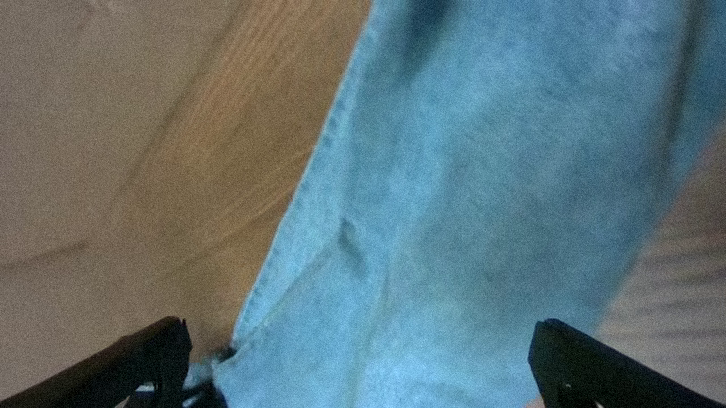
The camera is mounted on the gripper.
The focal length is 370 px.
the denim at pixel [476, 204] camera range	8 in.
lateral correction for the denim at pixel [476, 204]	Right.
